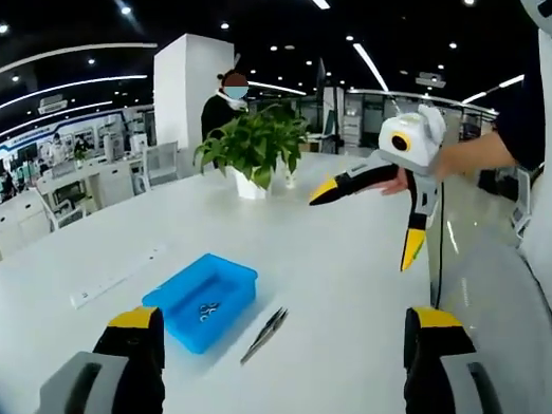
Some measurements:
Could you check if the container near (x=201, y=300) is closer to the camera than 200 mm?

No

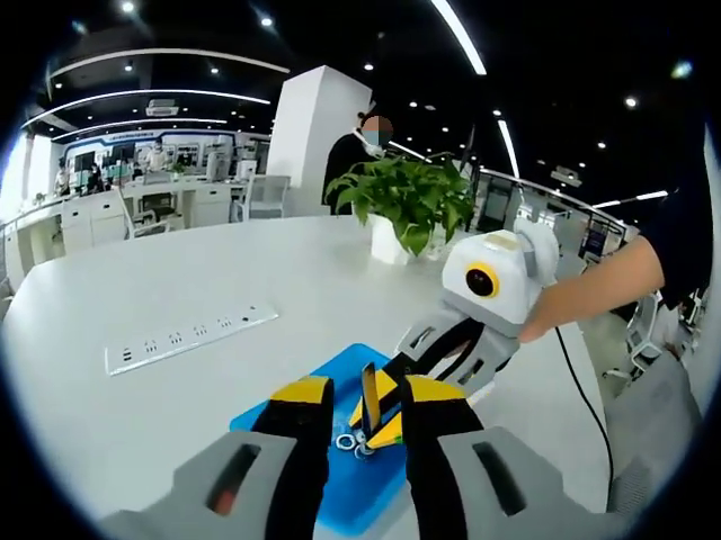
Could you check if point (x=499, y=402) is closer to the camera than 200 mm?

No

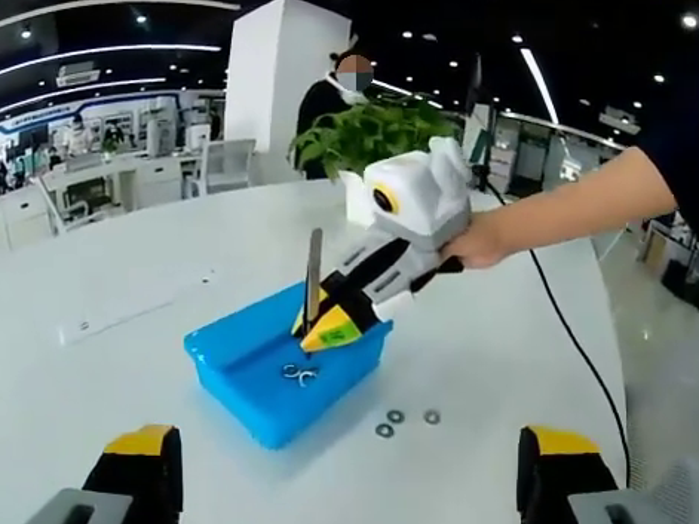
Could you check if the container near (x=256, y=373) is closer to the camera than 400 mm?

Yes

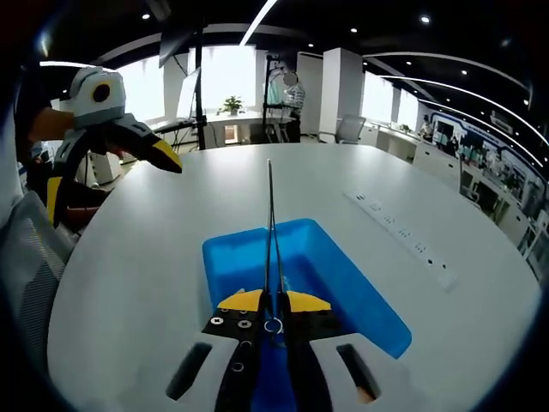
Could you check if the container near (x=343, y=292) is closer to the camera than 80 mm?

No

